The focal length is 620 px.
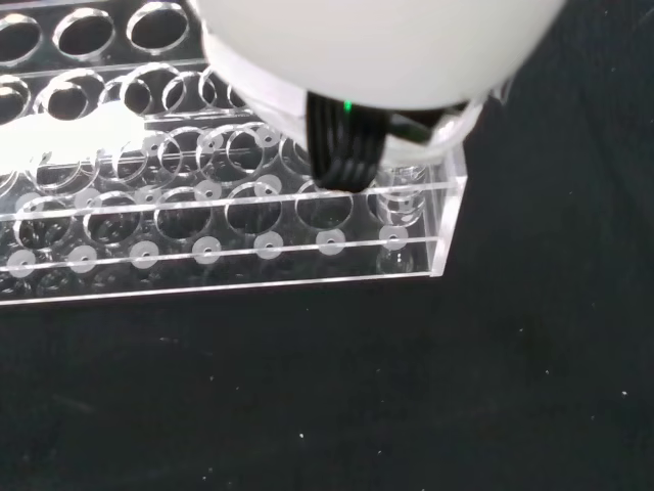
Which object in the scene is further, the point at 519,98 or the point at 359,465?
the point at 519,98

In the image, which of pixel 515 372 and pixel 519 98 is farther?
pixel 519 98

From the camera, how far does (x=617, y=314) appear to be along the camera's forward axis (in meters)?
0.222

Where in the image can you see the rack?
[236,219]

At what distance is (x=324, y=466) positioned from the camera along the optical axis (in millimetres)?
207

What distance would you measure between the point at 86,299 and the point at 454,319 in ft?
0.446

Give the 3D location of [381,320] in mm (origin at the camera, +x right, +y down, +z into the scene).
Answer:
(19, 27, 225)

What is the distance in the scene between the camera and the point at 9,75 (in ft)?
0.874

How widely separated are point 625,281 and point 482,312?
53mm

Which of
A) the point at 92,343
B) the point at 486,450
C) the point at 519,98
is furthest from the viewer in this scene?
the point at 519,98

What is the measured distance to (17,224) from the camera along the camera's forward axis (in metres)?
0.243

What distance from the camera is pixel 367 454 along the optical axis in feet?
0.681

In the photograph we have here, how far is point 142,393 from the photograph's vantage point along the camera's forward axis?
0.219 metres

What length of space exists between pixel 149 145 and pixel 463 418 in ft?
0.513

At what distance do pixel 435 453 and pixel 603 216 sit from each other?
0.358ft

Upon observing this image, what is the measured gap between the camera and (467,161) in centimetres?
24.9

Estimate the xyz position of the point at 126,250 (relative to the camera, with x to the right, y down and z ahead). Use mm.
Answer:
(-78, 1, 240)

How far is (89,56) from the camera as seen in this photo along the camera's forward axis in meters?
0.267
